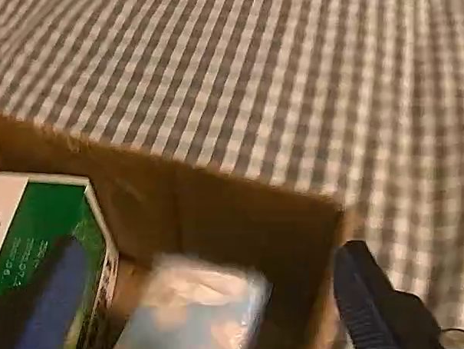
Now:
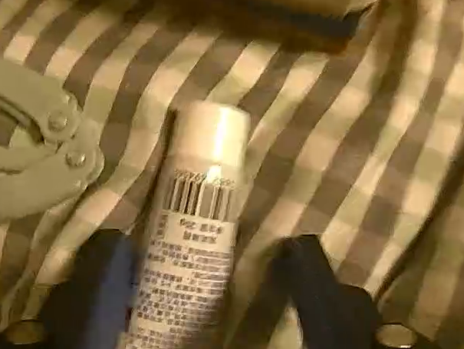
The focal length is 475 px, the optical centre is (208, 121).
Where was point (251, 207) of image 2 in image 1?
out of view
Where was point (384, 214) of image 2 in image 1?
out of view
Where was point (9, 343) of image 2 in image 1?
on the gripper
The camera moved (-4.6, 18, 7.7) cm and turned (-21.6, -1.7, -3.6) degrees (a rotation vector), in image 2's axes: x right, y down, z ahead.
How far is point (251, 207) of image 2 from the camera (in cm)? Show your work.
In image 1: out of view, so can't triangulate
Depth by eye: about 12.7 cm
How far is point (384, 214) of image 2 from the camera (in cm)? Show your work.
In image 1: out of view, so can't triangulate
Depth by eye: about 12.1 cm
